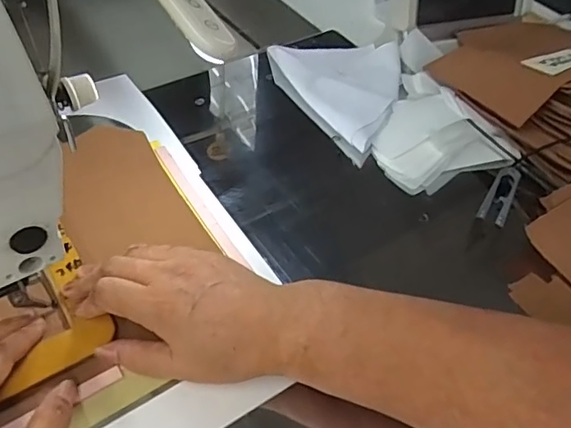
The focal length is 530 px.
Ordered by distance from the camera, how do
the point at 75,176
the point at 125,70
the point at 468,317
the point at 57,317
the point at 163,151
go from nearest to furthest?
the point at 468,317 → the point at 57,317 → the point at 75,176 → the point at 163,151 → the point at 125,70

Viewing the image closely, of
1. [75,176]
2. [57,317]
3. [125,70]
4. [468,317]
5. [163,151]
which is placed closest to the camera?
[468,317]

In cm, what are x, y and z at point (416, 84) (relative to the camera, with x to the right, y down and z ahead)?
(13.8, -13.8, 55.9)

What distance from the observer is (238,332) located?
1.051 ft

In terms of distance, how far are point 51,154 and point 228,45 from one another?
0.12m

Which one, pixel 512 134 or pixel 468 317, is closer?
pixel 468 317

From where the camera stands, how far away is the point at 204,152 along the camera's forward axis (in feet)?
1.60

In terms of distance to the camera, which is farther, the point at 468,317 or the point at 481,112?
the point at 481,112

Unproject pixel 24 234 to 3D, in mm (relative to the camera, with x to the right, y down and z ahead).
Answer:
(-137, 11, 277)

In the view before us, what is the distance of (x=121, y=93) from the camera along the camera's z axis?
0.54 meters

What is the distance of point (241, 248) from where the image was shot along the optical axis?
416 millimetres

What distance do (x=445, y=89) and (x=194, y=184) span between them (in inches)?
10.53

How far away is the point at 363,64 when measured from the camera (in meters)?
0.58

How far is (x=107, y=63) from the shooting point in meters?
0.57

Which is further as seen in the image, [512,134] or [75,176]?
[512,134]

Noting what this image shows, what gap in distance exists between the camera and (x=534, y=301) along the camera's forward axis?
397mm

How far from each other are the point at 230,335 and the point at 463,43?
1.392 ft

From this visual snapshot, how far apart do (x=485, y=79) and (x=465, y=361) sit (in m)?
0.33

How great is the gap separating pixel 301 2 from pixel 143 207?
0.48m

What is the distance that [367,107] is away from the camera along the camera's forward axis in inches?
20.57

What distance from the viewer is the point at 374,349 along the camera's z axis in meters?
0.30

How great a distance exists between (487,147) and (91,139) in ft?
1.19

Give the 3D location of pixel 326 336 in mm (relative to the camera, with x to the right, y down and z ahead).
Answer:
(24, 71, 307)
